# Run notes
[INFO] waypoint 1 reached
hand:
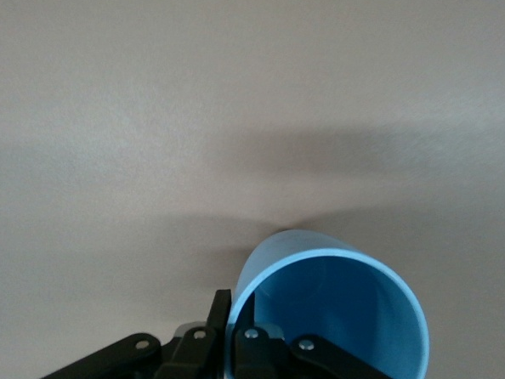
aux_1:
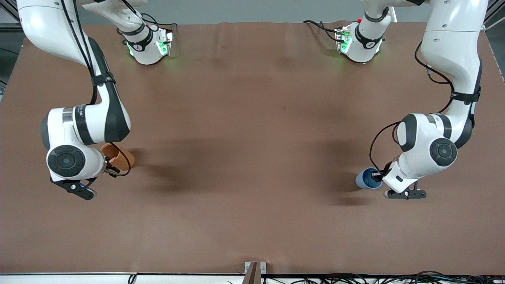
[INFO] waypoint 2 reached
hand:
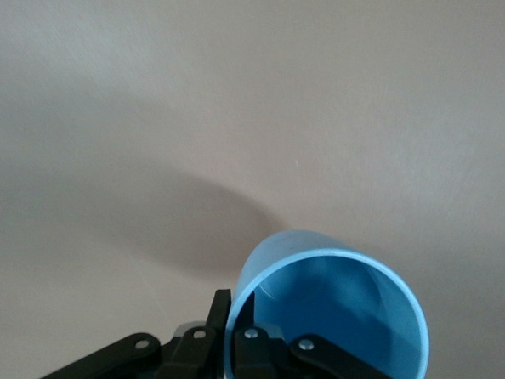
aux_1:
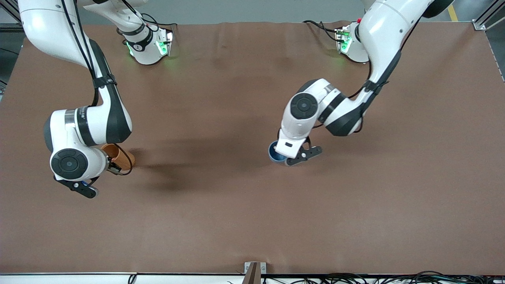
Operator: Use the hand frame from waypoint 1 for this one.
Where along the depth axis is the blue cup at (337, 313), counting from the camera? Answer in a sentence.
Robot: From where the picture was taken, the blue cup at (337, 313) is about 198 mm away.
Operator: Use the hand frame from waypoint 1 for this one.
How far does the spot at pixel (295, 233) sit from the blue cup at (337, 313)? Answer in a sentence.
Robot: The direct distance between the blue cup at (337, 313) and the spot at pixel (295, 233) works out to 55 mm.
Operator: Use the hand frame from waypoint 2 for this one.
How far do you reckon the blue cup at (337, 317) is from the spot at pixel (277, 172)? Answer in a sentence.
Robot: The blue cup at (337, 317) and the spot at pixel (277, 172) are 112 mm apart.
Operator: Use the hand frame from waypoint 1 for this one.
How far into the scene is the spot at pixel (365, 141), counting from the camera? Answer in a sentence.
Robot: From where the picture was taken, the spot at pixel (365, 141) is about 218 mm away.
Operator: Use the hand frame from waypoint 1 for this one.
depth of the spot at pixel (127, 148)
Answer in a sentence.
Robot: The camera is separated from the spot at pixel (127, 148) by 217 mm.
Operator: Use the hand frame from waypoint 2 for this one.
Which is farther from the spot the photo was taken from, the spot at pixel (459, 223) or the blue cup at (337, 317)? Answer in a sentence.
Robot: Between the blue cup at (337, 317) and the spot at pixel (459, 223), the one that lies farther from the camera is the spot at pixel (459, 223).
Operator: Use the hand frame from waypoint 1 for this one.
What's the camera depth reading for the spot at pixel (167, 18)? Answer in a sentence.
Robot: The spot at pixel (167, 18) lies at roughly 208 mm from the camera.
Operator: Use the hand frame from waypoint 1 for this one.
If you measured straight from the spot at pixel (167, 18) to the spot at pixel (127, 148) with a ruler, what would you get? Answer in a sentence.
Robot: From the spot at pixel (167, 18) to the spot at pixel (127, 148) it is 85 mm.
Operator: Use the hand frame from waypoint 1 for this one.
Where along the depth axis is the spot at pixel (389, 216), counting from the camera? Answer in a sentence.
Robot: The estimated depth of the spot at pixel (389, 216) from the camera is 225 mm.
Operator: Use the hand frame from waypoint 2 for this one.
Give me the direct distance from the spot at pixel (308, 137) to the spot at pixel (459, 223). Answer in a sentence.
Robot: Going straight from the spot at pixel (308, 137) to the spot at pixel (459, 223) covers 138 mm.
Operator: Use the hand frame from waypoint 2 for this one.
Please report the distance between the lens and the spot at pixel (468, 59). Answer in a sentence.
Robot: The spot at pixel (468, 59) lies at roughly 239 mm from the camera.
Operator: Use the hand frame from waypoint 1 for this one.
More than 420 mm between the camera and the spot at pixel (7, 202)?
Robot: No
